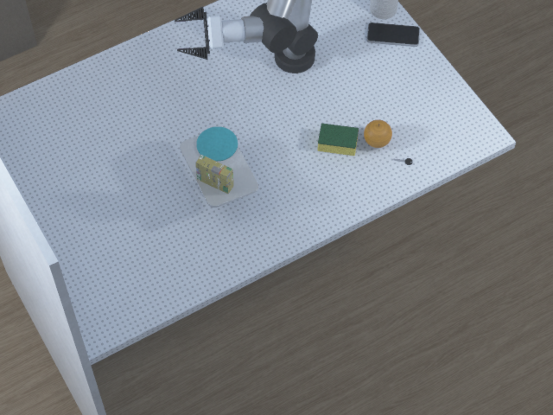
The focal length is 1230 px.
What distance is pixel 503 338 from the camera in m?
3.831

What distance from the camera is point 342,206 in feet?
10.143

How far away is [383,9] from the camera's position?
3.379 metres

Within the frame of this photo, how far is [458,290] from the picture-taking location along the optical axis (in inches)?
154.32

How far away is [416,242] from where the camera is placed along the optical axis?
401.4cm

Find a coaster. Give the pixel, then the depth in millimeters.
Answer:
(217, 143), 3079 millimeters

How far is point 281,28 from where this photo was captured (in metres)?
2.912

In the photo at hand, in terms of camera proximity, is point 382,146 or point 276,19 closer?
point 276,19

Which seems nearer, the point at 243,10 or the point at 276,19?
the point at 276,19

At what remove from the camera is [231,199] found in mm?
2997

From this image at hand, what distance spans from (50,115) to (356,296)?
3.937 feet

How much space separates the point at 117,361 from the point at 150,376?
0.115 metres

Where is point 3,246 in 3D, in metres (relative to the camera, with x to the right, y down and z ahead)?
(-0.772, 0.111, 3.492)

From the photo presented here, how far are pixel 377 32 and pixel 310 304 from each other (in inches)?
37.67

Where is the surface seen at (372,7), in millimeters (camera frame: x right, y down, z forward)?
(265, -551, 3396)

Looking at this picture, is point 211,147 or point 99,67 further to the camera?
point 99,67

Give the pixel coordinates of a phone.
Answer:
(393, 35)

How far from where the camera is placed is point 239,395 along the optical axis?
3.734 metres

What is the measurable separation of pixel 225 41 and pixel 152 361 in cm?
125.1
